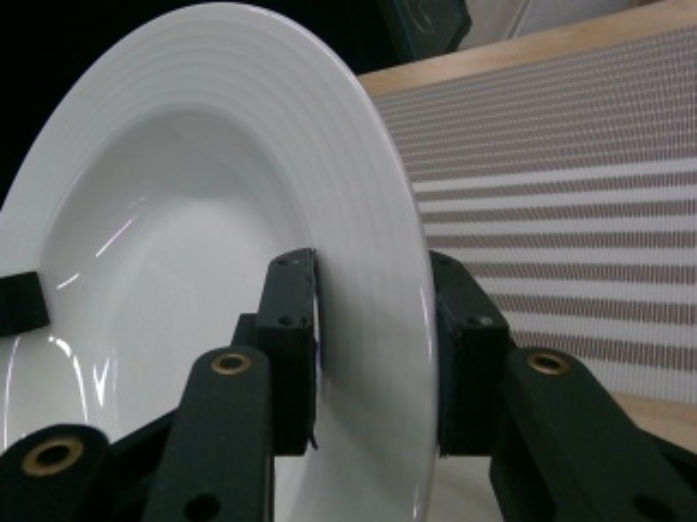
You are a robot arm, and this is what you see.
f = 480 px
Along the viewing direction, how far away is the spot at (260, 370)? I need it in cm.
Estimated at 6.7 cm.
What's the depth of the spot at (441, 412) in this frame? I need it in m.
Around 0.080 m.
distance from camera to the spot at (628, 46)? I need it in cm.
Approximately 36.8 cm.
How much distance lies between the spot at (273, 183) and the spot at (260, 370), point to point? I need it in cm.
Straight line: 6.7 cm.
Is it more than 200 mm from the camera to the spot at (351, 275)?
No.
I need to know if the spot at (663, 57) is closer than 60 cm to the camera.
Yes.
